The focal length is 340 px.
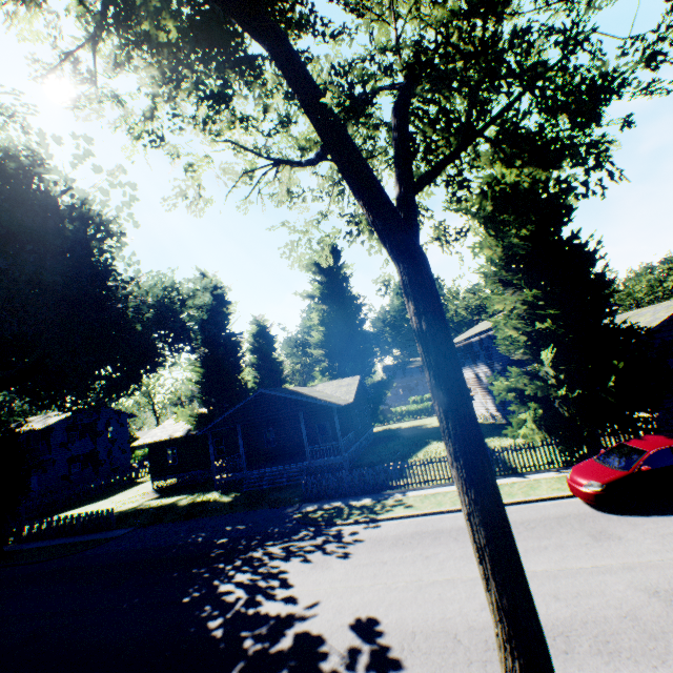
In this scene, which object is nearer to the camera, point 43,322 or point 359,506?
point 359,506

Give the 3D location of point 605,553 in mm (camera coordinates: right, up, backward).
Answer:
(6600, -5334, -8266)

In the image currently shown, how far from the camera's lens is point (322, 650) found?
6973 millimetres

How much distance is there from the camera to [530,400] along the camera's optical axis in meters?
16.0

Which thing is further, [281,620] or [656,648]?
[281,620]

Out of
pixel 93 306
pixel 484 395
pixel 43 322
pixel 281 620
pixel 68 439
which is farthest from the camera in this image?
pixel 68 439

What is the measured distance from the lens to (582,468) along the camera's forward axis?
11469 millimetres

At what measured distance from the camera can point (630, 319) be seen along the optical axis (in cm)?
2084

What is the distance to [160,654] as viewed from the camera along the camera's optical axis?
310 inches

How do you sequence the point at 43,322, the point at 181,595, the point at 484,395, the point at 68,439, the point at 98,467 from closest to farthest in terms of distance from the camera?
the point at 181,595 < the point at 43,322 < the point at 484,395 < the point at 68,439 < the point at 98,467

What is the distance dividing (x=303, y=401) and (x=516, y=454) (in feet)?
45.1

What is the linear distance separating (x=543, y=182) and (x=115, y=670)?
12868 millimetres

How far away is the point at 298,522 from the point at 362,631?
8056mm

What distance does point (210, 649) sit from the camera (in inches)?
303

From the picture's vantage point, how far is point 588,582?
7391 mm

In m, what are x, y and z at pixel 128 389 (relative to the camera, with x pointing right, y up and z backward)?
(-20.25, -5.18, -32.81)

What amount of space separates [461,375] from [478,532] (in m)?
1.63

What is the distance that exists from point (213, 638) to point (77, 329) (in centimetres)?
2179

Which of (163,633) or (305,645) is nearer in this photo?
(305,645)

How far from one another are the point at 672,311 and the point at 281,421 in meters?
27.0

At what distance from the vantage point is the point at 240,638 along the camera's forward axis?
7.86 m

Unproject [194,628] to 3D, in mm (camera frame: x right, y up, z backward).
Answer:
(-3652, -7479, -8625)

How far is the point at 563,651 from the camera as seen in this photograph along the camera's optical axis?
5809 millimetres
